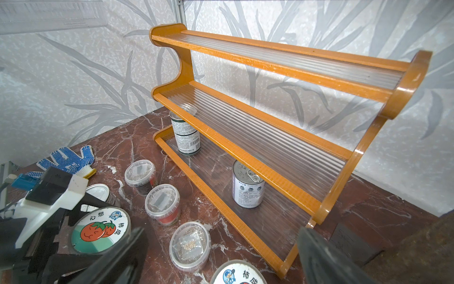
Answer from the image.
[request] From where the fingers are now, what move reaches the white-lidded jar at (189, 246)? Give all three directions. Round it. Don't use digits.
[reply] Two inches left, seven inches down and four inches forward.
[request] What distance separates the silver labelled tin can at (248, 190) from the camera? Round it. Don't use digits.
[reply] Thirteen inches.
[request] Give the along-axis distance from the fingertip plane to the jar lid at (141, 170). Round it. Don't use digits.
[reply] Ten inches.
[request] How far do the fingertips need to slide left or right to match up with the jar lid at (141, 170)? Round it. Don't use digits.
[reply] Eight inches left.
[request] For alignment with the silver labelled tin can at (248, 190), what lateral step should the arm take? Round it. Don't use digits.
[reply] Two inches right.
